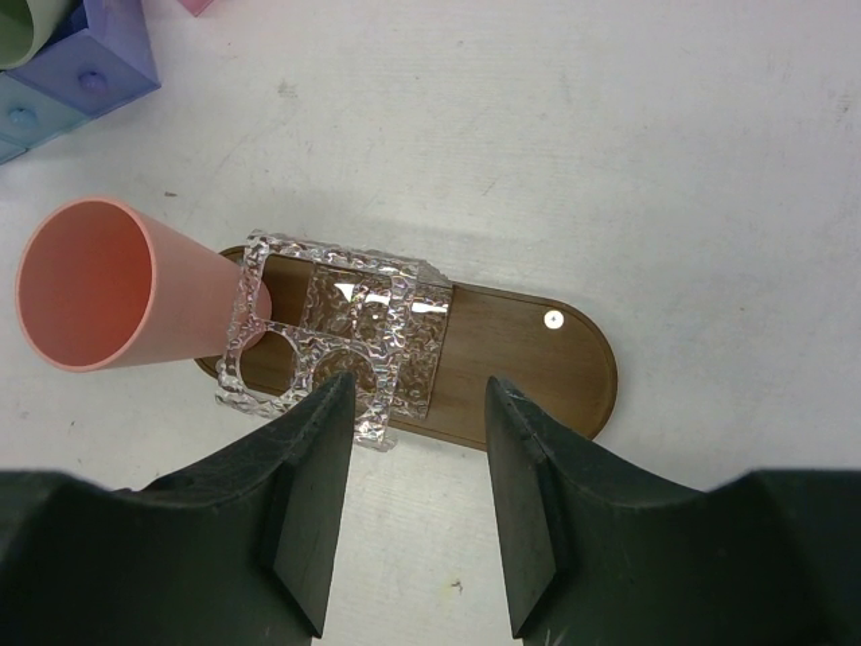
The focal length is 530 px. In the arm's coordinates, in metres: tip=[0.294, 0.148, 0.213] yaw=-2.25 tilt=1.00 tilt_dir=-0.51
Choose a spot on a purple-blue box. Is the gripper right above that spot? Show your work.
Purple-blue box: at (97, 66)
Going straight down, the gripper lands at: (504, 384)
Gap right in the picture ≈ -0.306 m
Gap up in the picture ≈ 0.245 m
Picture right, in the arm's axes = (cos(yaw), sin(yaw)) = (cos(-2.25), sin(-2.25)) = (-0.628, -0.778)
Picture up, in the arm's axes = (-sin(yaw), cos(yaw)) = (0.778, -0.628)
Move = gap right × picture right + gap up × picture up = -0.306 × (-0.628, -0.778) + 0.245 × (0.778, -0.628) = (0.383, 0.084) m
Goal = tip + move = (0.294, 0.148) + (0.383, 0.084) = (0.677, 0.232) m
Length of the move = √(0.383² + 0.084²) = 0.392 m
Lined up (within 0.02 m)? 0.392 ≥ 0.02, so no
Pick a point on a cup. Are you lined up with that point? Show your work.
Cup: at (115, 290)
Going straight down, the gripper lands at: (504, 384)
Gap right in the picture ≈ -0.222 m
Gap up in the picture ≈ 0.056 m
Picture right, in the arm's axes = (cos(yaw), sin(yaw)) = (cos(-2.25), sin(-2.25)) = (-0.628, -0.778)
Picture up, in the arm's axes = (-sin(yaw), cos(yaw)) = (0.778, -0.628)
Move = gap right × picture right + gap up × picture up = -0.222 × (-0.628, -0.778) + 0.056 × (0.778, -0.628) = (0.183, 0.138) m
Goal = tip + move = (0.294, 0.148) + (0.183, 0.138) = (0.477, 0.286) m
Length of the move = √(0.183² + 0.138²) = 0.229 m
Lined up (within 0.02 m)? 0.229 ≥ 0.02, so no
